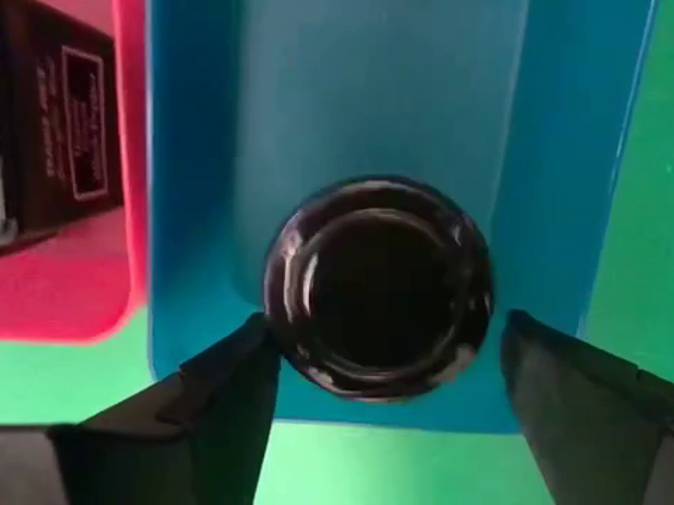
What's the left-right separation from the fingertips to the dark round jar? Tell me briefly.
Answer:
About 0.004 metres to the left, I think.
need the TCP aimed at the dark round jar, camera frame up or down? Answer in a sentence.
Answer:
Shift up.
